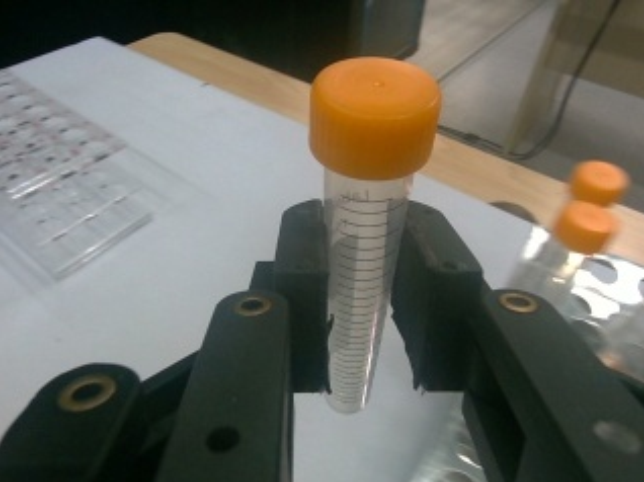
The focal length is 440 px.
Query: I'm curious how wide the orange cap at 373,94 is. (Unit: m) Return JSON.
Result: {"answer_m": 0.019}
